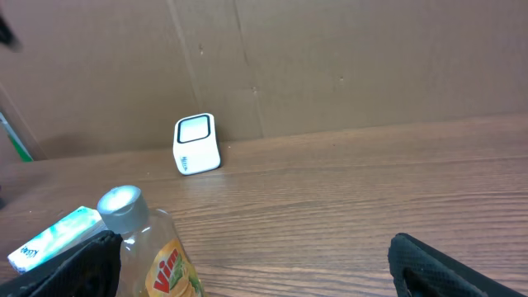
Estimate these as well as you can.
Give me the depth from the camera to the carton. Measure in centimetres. I'd say 25.4 cm.
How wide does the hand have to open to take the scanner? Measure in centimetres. Looks like 9.3 cm.
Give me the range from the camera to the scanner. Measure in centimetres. Close to 53.8 cm.
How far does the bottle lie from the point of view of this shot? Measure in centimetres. Approximately 20.5 cm.
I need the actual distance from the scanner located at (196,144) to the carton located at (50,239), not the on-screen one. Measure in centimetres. ~30.8 cm
